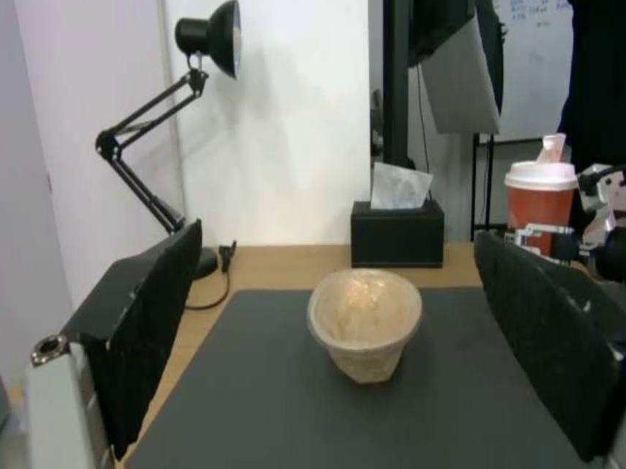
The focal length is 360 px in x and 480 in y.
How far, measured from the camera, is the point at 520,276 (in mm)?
109

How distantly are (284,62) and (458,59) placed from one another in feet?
4.103

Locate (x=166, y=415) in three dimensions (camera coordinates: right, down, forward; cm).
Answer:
(-18.1, 16.7, 42.9)

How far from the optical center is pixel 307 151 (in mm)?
930

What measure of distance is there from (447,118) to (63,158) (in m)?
1.850

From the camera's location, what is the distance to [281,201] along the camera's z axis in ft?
3.156

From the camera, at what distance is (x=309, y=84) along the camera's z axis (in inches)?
35.54

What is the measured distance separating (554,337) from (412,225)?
677mm

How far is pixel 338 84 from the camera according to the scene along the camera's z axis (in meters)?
0.892

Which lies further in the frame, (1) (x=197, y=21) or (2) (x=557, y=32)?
(2) (x=557, y=32)

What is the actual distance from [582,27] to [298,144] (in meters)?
1.082

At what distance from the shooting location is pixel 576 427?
90mm

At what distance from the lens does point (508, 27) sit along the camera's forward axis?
257.3 cm

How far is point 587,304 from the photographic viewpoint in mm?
91

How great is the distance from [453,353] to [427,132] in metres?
2.647

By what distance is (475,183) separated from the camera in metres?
2.807

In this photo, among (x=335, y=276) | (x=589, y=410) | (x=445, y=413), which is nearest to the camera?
(x=589, y=410)

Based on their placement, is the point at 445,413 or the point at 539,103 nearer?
the point at 445,413

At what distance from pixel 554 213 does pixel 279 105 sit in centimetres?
65.2

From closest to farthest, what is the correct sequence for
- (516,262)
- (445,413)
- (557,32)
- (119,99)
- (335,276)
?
(516,262)
(445,413)
(335,276)
(119,99)
(557,32)

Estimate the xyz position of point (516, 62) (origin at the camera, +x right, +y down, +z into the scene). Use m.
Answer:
(1.482, -0.939, 2.612)

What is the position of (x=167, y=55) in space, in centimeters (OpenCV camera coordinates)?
(-38.4, -35.2, 93.1)

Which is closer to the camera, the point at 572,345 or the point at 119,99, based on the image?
the point at 572,345
